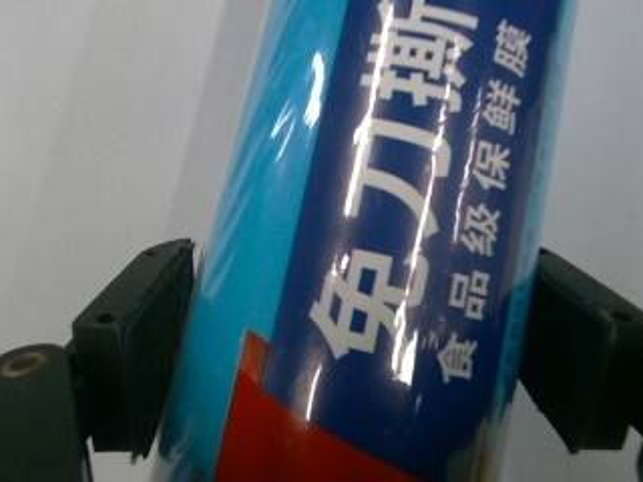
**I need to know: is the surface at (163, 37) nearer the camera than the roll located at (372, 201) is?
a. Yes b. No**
b.

